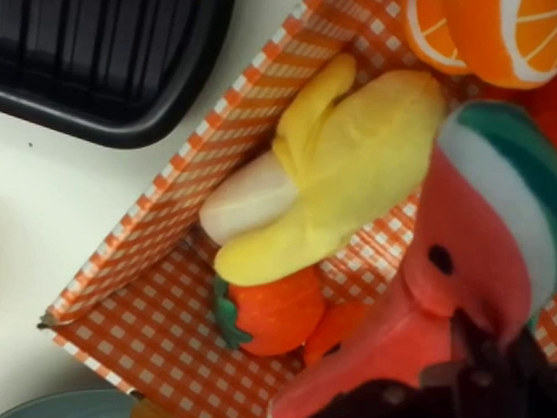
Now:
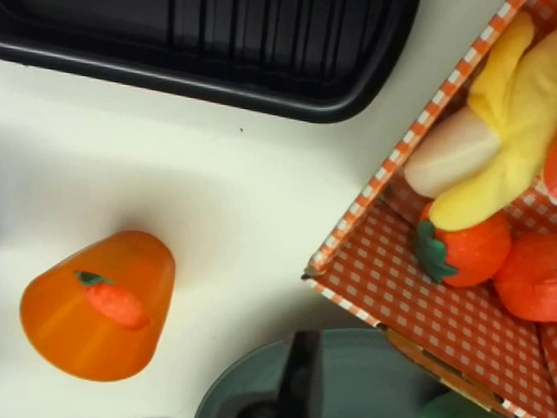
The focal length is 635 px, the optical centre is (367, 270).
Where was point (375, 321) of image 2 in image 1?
[129, 388]
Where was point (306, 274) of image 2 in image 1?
[43, 323]
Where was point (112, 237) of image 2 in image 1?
out of view
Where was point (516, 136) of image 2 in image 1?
[316, 187]
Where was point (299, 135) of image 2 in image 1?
[99, 159]
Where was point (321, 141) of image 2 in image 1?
[124, 169]
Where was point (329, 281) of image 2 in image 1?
[76, 334]
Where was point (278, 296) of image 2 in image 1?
hidden
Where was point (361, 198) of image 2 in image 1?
[111, 236]
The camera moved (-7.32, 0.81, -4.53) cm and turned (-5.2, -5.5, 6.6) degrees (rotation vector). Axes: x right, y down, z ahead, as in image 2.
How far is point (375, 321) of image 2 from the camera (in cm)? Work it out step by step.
Match in image 1: (129, 388)
Lens distortion: small
With the camera's turn undone = (129, 388) rotated by (5.2, 5.5, -6.6) degrees = (210, 349)
Disparity in x = 210 − 375 = -165 px
Pixels from centre = 210 − 367 = -157 px
Depth = (focal length × move right − pixels from centre × move ahead) / disparity = (635 × (-7.32) − (-157) × (-4.53)) / (-165) = (-4648.2 − 711.21) / (-165) = -5359.41 / (-165) = 32.5 cm
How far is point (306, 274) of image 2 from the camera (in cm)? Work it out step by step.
Match in image 1: (43, 323)
Lens distortion: small
With the camera's turn undone = (43, 323) rotated by (5.2, 5.5, -6.6) degrees = (122, 296)
Disparity in x = 122 − 306 = -184 px
Pixels from centre = 122 − 367 = -245 px
Depth = (focal length × move right − pixels from centre × move ahead) / disparity = (635 × (-7.32) − (-245) × (-4.53)) / (-184) = (-4648.2 − 1109.85) / (-184) = -5758.05 / (-184) = 31.3 cm
